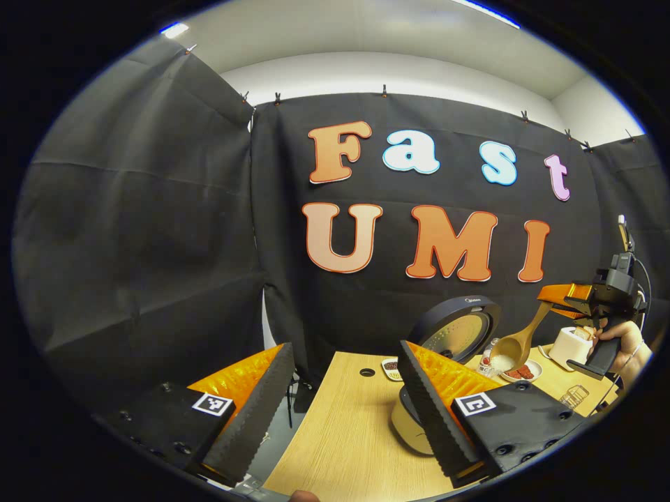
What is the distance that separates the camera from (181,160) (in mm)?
510

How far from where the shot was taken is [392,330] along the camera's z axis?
0.88 meters

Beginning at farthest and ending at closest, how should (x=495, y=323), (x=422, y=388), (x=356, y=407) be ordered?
(x=356, y=407) > (x=495, y=323) > (x=422, y=388)

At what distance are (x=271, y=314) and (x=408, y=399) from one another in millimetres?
789

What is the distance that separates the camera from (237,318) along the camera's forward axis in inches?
31.02

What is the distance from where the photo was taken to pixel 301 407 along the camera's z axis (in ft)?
3.45

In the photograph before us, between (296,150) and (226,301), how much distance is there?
764 millimetres

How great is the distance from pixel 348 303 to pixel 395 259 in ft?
0.95

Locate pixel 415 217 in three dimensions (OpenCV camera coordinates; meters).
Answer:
(0.310, -0.146, 0.810)

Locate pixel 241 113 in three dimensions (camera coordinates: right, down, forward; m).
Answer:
(-0.445, -0.727, 0.782)

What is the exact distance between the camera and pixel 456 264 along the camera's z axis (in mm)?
790

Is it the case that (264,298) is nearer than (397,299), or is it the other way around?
(397,299)

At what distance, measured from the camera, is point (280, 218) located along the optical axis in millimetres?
958

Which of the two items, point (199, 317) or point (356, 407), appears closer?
point (356, 407)

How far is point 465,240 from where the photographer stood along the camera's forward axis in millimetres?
774

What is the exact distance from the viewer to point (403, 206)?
81.9 centimetres

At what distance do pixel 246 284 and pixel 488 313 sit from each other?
2.835ft

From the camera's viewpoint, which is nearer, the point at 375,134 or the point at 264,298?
the point at 375,134

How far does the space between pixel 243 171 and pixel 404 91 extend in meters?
0.89

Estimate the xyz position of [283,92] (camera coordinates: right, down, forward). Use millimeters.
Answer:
(-284, -958, 875)

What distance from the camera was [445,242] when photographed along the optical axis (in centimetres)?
79.2

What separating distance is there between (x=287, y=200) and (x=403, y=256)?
566mm

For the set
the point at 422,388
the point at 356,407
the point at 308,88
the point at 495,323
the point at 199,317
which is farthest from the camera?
the point at 308,88
